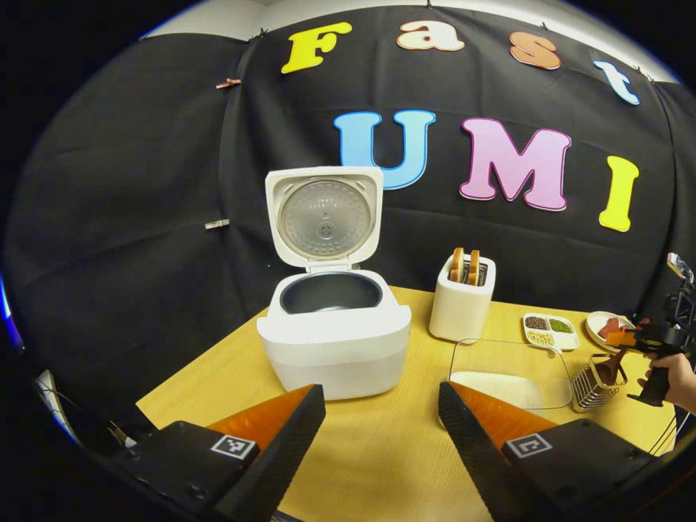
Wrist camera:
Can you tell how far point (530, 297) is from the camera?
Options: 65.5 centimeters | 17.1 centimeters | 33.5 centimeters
65.5 centimeters

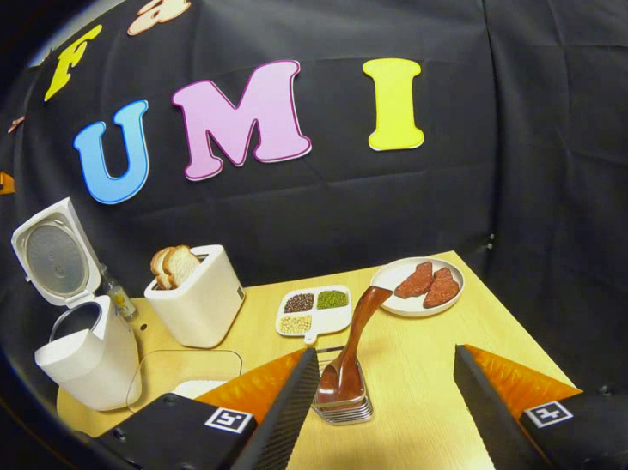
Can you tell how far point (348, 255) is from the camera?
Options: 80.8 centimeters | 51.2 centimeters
80.8 centimeters

